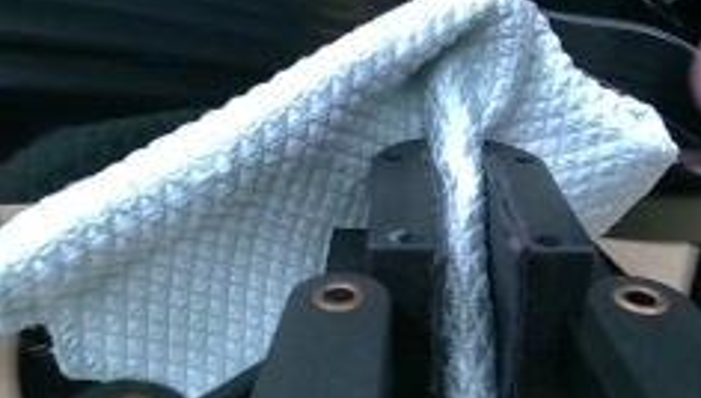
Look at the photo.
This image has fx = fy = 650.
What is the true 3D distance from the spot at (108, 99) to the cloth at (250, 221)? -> 28 mm
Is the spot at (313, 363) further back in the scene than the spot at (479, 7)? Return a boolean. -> false
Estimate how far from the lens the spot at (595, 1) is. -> 1249 mm
